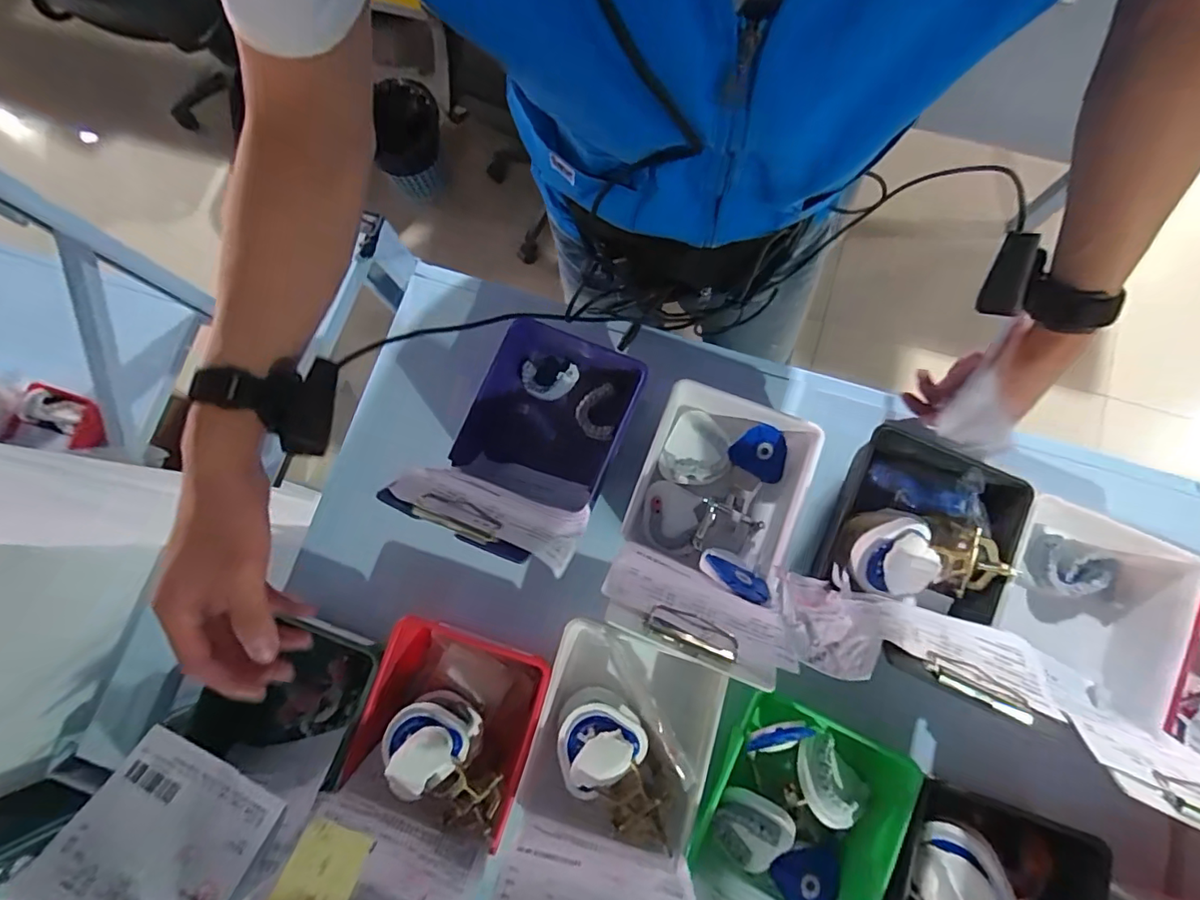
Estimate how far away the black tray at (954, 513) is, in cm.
50.7
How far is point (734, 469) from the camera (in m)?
0.496
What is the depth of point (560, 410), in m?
0.518
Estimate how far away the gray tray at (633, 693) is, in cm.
49.0
